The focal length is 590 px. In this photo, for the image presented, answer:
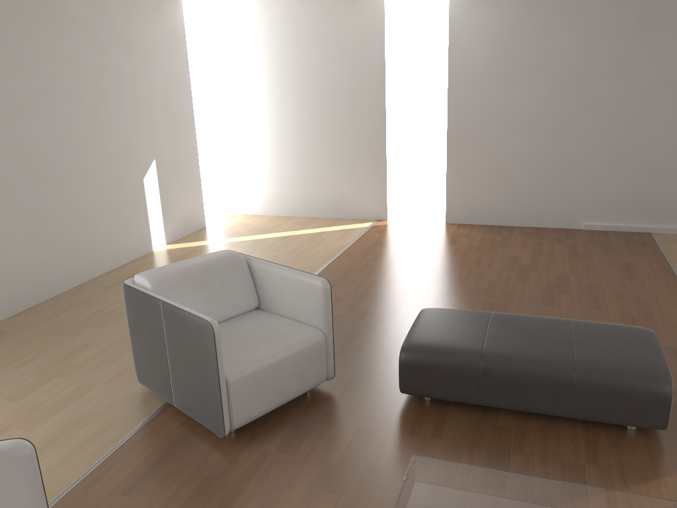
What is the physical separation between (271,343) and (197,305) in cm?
52

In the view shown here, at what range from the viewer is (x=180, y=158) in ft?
21.5

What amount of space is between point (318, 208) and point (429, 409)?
4557 mm

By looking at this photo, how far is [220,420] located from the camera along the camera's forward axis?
278cm

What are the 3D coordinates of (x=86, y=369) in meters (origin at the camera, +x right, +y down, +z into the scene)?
(-1.58, 0.72, 3.67)

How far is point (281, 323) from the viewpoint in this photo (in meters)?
3.29

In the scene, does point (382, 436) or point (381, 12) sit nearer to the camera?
point (382, 436)

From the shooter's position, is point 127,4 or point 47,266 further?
point 127,4

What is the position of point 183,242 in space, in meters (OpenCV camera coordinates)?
(-1.72, -0.13, 6.49)

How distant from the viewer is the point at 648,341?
299cm

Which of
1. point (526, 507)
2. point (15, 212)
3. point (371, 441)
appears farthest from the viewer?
point (15, 212)

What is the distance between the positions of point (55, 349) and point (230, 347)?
1.66m

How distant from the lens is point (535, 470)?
258 centimetres

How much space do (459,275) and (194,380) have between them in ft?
9.44

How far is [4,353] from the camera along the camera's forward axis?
155 inches

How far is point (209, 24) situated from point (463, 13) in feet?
10.0

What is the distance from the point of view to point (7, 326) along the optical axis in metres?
4.38

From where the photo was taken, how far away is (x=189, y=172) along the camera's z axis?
6.75m

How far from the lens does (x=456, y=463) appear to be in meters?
2.18

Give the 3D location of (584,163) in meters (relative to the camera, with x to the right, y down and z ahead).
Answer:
(2.61, -0.96, 6.20)

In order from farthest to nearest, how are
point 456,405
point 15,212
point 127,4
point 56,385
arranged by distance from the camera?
point 127,4 → point 15,212 → point 56,385 → point 456,405

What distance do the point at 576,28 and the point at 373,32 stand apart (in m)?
2.11

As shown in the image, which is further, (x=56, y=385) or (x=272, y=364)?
(x=56, y=385)
